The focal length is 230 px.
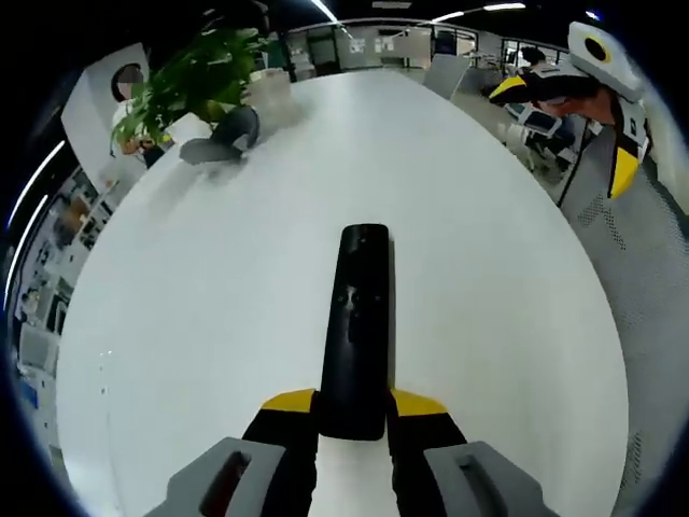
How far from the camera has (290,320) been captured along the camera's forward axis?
6.30 inches

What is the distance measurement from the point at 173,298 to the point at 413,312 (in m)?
0.235

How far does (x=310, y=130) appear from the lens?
346mm

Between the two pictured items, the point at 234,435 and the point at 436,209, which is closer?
the point at 234,435

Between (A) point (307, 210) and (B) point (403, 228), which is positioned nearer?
(B) point (403, 228)

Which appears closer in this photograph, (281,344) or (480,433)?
(480,433)

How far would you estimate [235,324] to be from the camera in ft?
0.532

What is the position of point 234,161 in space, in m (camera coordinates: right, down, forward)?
(-0.220, -0.207, 0.328)

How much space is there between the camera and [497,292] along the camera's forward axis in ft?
0.501

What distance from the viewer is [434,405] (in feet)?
0.274

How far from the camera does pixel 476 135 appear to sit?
0.301m

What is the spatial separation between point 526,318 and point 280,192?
11.00 inches

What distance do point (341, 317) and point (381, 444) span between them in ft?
0.274

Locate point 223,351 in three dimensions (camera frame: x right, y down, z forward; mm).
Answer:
(-105, 59, 150)

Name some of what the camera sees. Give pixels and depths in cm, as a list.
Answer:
- broad white oval counter (194, 323): 16.5 cm

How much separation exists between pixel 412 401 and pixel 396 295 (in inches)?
3.32

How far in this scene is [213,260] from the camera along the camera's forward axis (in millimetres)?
202

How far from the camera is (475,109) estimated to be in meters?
2.398
